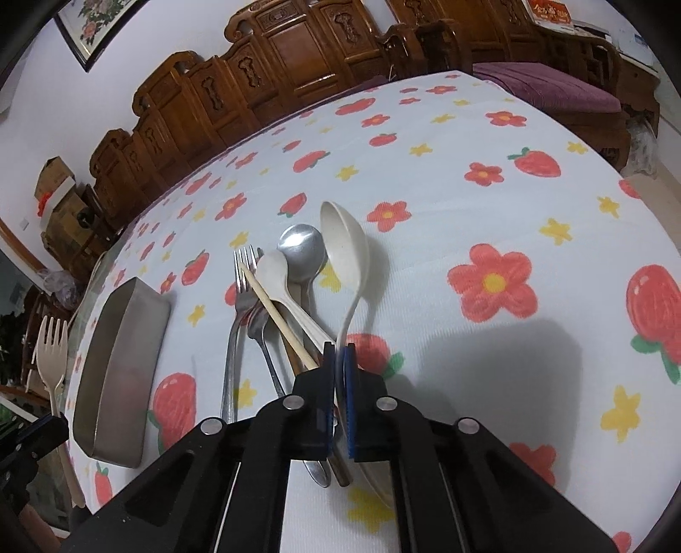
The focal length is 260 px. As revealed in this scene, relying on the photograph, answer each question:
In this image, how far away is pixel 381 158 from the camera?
0.252 metres

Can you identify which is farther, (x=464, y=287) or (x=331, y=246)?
(x=331, y=246)

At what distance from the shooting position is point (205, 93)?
90.4 cm

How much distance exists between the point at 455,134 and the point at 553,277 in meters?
0.198

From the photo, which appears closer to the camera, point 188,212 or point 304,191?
point 304,191

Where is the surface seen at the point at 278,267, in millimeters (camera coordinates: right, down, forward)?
(-43, -14, 185)

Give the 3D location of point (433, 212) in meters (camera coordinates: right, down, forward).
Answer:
(0.072, -0.056, 0.183)

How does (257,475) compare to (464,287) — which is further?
(464,287)

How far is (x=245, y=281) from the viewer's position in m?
0.214

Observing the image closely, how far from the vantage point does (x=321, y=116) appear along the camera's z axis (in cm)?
42.6

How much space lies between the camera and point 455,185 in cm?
19.0

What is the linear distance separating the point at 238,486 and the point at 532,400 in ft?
0.418

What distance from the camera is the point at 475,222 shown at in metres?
0.163

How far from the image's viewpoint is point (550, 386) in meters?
0.091

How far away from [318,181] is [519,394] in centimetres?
26.7

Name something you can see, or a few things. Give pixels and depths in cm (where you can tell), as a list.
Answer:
- steel fork (238, 306): 20.7 cm
- steel spoon (301, 251): 18.8 cm
- pale chopstick (277, 315): 16.3 cm
- tablecloth (447, 170): 20.3 cm
- big cream spoon (346, 251): 15.7 cm
- tray (115, 353)

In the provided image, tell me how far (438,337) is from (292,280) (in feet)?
0.350

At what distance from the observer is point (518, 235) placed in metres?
0.143
